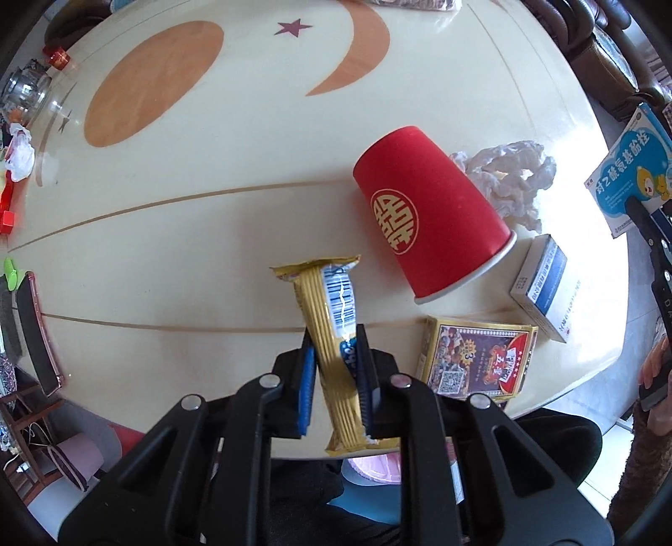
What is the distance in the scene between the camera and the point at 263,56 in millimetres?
172

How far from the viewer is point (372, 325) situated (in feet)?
0.57

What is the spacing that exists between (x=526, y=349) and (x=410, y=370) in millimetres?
96

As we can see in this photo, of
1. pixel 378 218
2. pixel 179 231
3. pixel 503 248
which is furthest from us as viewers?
pixel 179 231

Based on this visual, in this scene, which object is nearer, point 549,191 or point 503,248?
point 503,248

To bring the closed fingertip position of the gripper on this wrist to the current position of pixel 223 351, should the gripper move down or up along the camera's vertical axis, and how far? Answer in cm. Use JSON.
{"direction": "down", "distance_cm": 2.5}

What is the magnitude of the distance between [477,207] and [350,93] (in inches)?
5.55

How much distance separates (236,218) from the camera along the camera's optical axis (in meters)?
0.17

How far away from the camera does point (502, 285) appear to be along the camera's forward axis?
17.7 centimetres

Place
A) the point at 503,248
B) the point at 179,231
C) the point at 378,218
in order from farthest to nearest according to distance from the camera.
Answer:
the point at 179,231 > the point at 378,218 > the point at 503,248

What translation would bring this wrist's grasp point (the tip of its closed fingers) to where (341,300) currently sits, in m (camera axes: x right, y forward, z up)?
(0.002, -0.025, 0.022)

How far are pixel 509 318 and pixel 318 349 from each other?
169 mm

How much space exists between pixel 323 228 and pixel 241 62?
0.18 meters

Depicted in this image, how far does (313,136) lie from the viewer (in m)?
0.17

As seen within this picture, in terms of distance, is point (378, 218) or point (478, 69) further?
point (478, 69)

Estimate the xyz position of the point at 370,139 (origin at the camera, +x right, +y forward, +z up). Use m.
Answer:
(0.025, 0.174, 0.097)

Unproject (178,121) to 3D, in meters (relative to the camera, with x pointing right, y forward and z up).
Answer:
(-0.139, 0.169, 0.131)

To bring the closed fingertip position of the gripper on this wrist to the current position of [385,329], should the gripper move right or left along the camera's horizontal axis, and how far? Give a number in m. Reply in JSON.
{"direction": "right", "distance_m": 0.035}

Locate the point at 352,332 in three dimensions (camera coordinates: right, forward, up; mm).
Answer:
(7, 105, -26)

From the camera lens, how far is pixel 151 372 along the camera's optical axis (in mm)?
167

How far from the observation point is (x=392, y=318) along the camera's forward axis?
0.570 ft

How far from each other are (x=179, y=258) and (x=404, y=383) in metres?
0.17

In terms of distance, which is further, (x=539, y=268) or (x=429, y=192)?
(x=539, y=268)

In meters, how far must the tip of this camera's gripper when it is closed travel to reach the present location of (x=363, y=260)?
0.06

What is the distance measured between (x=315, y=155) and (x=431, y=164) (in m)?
0.09

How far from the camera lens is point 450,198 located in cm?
11.3

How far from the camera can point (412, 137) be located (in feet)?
0.40
